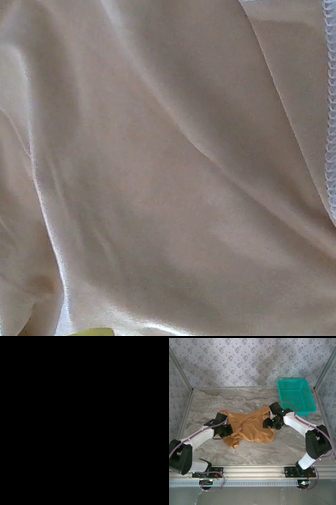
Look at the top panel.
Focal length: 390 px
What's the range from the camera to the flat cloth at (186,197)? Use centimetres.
~14 cm
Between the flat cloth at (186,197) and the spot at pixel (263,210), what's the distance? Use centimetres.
~3 cm
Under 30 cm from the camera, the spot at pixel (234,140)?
yes
